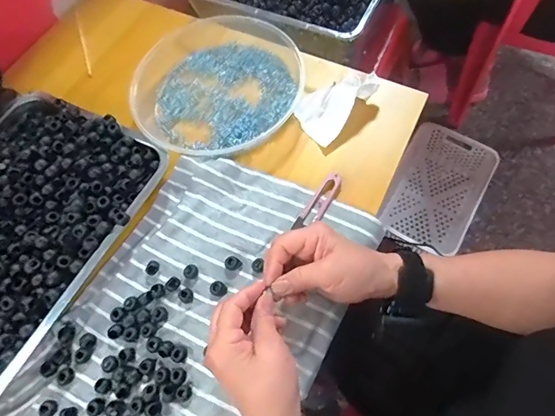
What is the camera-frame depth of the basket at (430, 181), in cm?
104.2
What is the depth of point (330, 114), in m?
0.533
